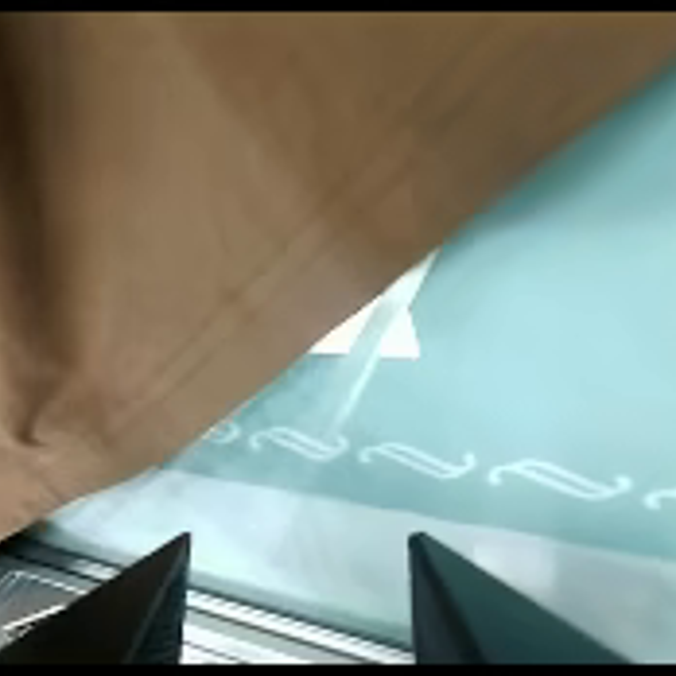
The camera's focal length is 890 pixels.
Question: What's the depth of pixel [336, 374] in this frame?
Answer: 234 millimeters

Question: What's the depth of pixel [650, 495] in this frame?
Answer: 207 millimeters

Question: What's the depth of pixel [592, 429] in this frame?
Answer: 203 millimeters

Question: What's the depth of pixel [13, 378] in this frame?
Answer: 269 millimeters

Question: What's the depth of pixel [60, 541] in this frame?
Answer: 387 millimeters

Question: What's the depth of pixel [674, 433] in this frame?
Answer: 193 millimeters

